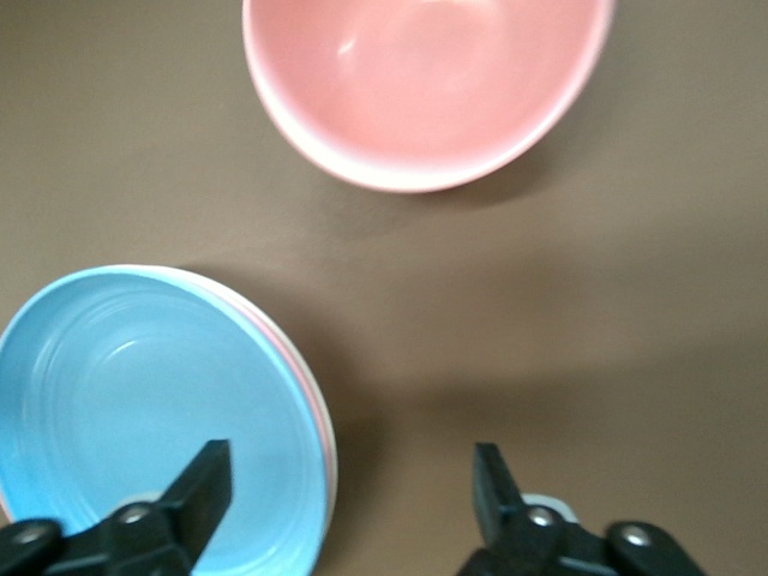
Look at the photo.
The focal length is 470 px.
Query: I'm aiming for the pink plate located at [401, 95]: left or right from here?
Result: Right.
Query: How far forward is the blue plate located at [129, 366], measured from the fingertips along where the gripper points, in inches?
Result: About 3.6 inches.
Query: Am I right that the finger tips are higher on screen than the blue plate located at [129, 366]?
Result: No.
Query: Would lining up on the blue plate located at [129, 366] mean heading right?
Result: No.
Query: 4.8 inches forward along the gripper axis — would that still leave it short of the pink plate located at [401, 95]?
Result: No.
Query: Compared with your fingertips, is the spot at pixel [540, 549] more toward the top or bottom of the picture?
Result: Bottom.
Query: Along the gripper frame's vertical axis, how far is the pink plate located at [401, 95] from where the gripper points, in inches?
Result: Up 5.7 inches.
